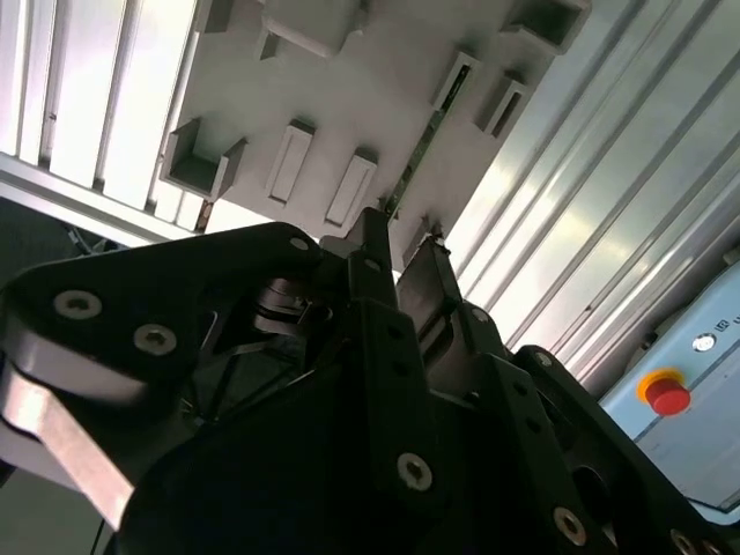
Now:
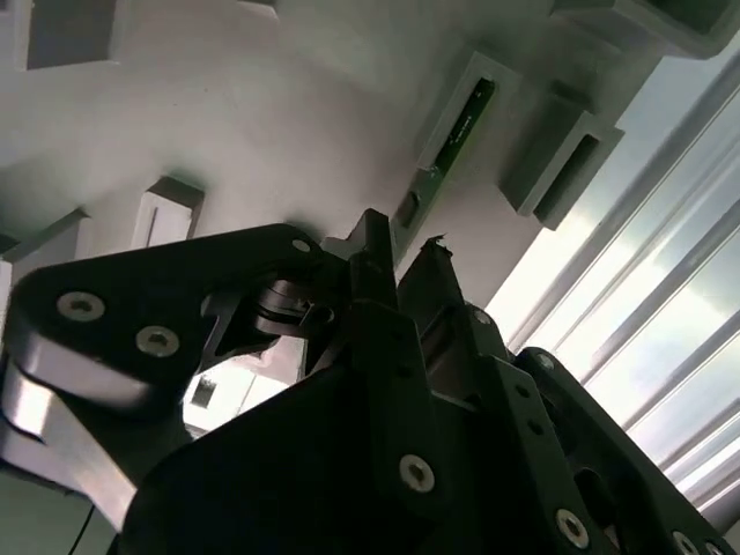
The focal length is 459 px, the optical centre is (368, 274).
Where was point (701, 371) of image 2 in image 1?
[602, 245]
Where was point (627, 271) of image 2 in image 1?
[551, 177]
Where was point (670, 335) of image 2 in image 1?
[580, 220]
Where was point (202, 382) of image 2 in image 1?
hidden
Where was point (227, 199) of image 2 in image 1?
[327, 132]
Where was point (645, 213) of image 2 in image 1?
[558, 141]
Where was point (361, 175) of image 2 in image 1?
[401, 118]
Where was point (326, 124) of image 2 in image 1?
[383, 90]
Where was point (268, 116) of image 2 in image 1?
[353, 86]
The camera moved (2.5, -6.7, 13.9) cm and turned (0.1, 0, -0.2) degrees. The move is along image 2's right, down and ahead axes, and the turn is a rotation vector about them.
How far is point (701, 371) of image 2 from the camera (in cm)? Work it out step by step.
In image 1: (602, 245)
Lens distortion: small
Corrected for the turn = (602, 245) rotated by (-0.1, 0, 0.2) degrees = (602, 247)
Shift in y = 247 − 371 = -124 px
Pixels from centre = 247 − 274 = -27 px
Depth = (focal length × move down − pixels from centre × move ahead) ÷ shift = (459 × (-6.7) − (-27) × 13.9) ÷ (-124) = (-3075.3 − (-375.3)) ÷ (-124) = -2700 ÷ (-124) = 21.8 cm
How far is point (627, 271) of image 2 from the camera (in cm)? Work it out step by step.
In image 1: (551, 177)
Lens distortion: small
Corrected for the turn = (551, 177) rotated by (-0.1, 0, 0.2) degrees = (551, 178)
Shift in y = 178 − 271 = -93 px
Pixels from centre = 178 − 274 = -96 px
Depth = (focal length × move down − pixels from centre × move ahead) ÷ shift = (459 × (-6.7) − (-96) × 13.9) ÷ (-93) = (-3075.3 − (-1334.4)) ÷ (-93) = -1740.9 ÷ (-93) = 18.7 cm
